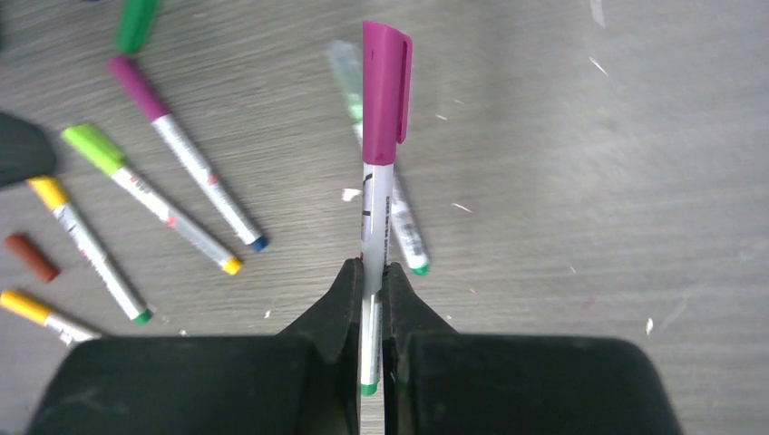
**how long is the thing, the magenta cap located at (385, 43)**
Around 4.1 cm

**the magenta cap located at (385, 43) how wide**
Around 1.4 cm

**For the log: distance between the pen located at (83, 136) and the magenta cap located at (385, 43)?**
Around 23.4 cm

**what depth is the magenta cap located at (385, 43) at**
Around 11.4 cm

